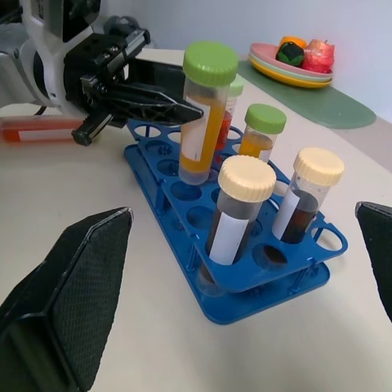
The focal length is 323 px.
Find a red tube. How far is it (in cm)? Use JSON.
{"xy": [37, 128], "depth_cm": 35.1}
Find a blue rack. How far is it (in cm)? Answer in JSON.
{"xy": [236, 269], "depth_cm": 22.8}
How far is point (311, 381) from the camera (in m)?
0.220
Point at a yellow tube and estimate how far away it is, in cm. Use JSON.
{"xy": [213, 131], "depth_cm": 24.6}
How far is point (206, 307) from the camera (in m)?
0.245
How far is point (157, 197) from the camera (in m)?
0.295
